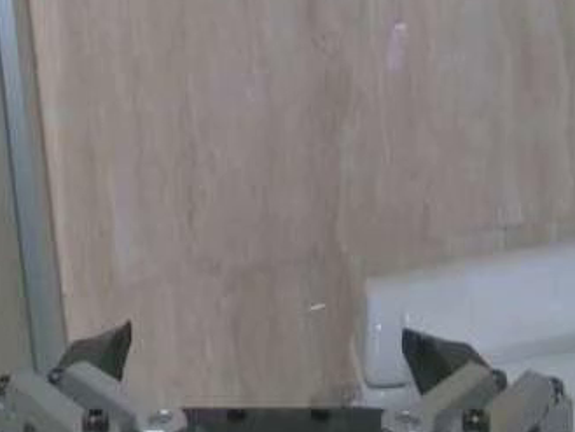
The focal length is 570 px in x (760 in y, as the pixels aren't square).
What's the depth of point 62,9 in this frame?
Around 0.699 meters.
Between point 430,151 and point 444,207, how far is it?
Around 0.054 meters.
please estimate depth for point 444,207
Around 0.708 meters.
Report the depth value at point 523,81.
Around 0.699 meters.
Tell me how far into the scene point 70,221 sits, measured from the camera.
Around 0.707 meters.
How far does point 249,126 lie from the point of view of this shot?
Around 0.705 meters.
